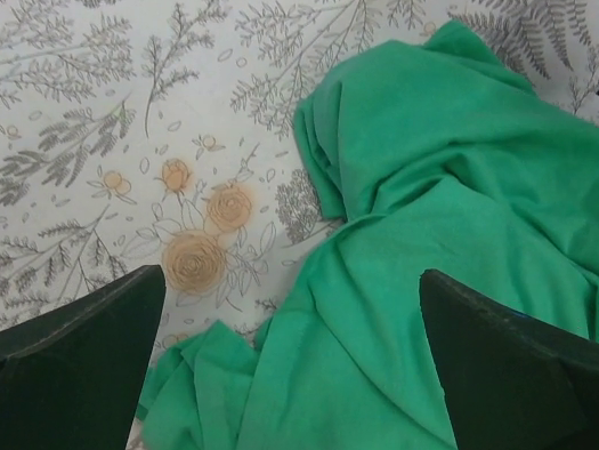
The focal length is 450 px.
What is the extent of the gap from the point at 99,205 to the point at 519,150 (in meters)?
0.248

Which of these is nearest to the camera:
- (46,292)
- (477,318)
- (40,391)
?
(40,391)

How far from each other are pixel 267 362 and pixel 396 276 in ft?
0.287

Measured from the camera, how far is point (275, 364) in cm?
25.4

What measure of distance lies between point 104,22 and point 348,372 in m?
0.258

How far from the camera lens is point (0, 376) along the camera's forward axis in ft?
0.221

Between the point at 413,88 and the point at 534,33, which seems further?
the point at 534,33

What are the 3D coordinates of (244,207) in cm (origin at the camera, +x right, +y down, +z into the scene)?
(-3.5, -1.1, 28.3)

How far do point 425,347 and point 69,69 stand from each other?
0.268m

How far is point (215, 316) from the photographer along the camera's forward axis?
279mm

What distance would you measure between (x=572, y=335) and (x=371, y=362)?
15.6 centimetres

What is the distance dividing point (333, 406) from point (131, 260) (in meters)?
0.148

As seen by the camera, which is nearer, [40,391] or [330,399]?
[40,391]

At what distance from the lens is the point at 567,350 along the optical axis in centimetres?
8.1

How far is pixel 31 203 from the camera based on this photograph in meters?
0.270

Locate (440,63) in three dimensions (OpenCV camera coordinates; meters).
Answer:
(0.080, -0.091, 0.252)

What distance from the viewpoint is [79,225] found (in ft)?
0.893

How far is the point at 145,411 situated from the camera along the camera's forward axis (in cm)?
25.9

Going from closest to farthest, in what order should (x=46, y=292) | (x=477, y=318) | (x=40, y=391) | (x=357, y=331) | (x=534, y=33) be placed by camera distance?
(x=40, y=391) < (x=477, y=318) < (x=357, y=331) < (x=46, y=292) < (x=534, y=33)

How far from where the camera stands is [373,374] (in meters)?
0.235

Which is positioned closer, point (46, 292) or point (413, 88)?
point (413, 88)

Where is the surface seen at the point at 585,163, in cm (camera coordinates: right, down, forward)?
(16.0, -3.4, 25.0)

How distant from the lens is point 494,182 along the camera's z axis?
0.247 m
